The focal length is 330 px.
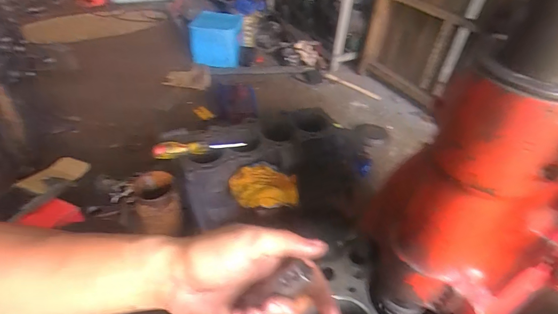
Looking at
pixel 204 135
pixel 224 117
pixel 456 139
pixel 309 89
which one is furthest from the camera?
pixel 309 89

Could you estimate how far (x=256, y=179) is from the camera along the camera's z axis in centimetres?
75.7

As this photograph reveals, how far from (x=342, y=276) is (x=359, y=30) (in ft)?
4.22

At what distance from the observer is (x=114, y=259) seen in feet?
0.87

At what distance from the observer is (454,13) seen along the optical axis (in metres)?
1.25

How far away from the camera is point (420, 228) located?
342 millimetres

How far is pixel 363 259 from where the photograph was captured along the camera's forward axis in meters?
0.52

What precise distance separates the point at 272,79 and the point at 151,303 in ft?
4.59

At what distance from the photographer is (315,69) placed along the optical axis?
1578 mm

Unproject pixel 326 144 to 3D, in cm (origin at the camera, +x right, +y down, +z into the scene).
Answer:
(11.9, -3.0, 82.8)

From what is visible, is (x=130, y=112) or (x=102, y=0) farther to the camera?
(x=102, y=0)

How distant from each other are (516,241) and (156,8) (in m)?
2.37

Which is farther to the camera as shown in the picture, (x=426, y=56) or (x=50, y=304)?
(x=426, y=56)

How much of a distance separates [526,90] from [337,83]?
1311mm

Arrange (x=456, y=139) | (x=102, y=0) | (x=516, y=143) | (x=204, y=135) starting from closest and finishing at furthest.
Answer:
(x=516, y=143) < (x=456, y=139) < (x=204, y=135) < (x=102, y=0)

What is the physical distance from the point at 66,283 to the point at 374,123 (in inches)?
47.91

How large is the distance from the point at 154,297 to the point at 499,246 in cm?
32.4

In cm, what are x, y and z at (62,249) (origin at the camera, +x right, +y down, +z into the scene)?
(-18.2, 7.8, 27.6)

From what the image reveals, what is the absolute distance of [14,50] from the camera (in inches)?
38.65

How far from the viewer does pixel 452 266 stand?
13.61 inches

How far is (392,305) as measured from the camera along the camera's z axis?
45.5 cm

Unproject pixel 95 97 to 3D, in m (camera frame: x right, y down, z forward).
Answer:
(-0.882, -0.286, 1.579)

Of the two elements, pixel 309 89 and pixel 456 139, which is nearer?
pixel 456 139
